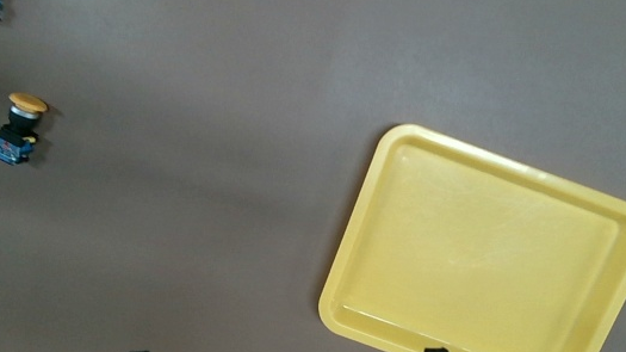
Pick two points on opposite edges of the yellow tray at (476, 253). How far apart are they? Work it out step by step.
Physical span ~ 33.1 cm
Edges: (350, 219), (615, 316)
Span in pixels = sqrt((615 - 350)**2 + (316 - 219)**2) = 282 px
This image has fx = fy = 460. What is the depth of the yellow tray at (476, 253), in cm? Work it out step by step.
Distance from the camera = focal length * physical span / span in pixels = 460 * 33.1 / 282 = 54.0 cm
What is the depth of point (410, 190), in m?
0.55
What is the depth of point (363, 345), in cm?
58.2
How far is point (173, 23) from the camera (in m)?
0.53
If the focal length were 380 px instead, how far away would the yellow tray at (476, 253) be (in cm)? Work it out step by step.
Distance from the camera = focal length * physical span / span in pixels = 380 * 33.1 / 282 = 44.6 cm
